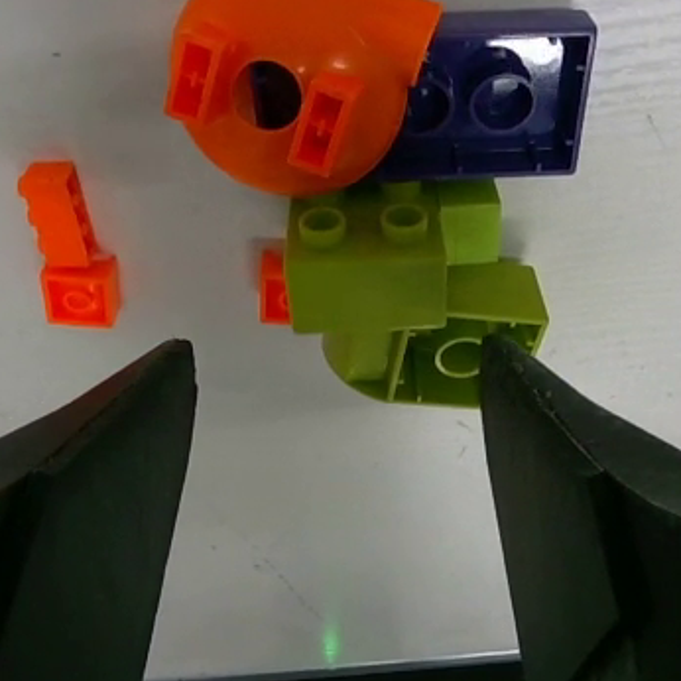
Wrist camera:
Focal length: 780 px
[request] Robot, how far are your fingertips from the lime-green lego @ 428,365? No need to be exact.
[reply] 4 centimetres
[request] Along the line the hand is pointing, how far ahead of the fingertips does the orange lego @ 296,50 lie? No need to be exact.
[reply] 3 centimetres
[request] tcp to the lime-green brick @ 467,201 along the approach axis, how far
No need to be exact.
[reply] 3 centimetres
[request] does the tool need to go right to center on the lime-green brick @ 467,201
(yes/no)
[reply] yes
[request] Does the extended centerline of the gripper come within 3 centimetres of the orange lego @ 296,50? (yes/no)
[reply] no
